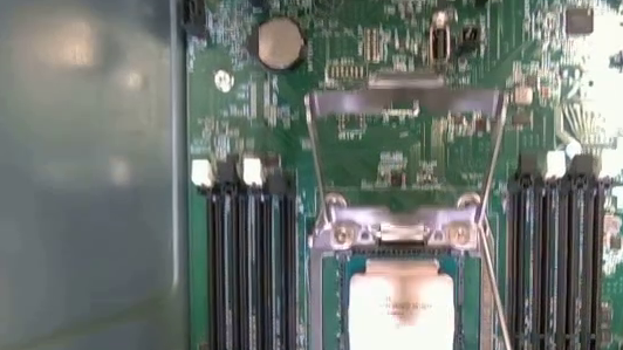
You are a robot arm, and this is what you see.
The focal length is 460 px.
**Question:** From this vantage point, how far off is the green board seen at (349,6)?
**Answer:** It's 18.8 cm away.

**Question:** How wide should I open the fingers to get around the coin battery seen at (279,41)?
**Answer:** About 2.0 cm across.

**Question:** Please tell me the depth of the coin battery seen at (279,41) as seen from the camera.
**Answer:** 18.6 cm.

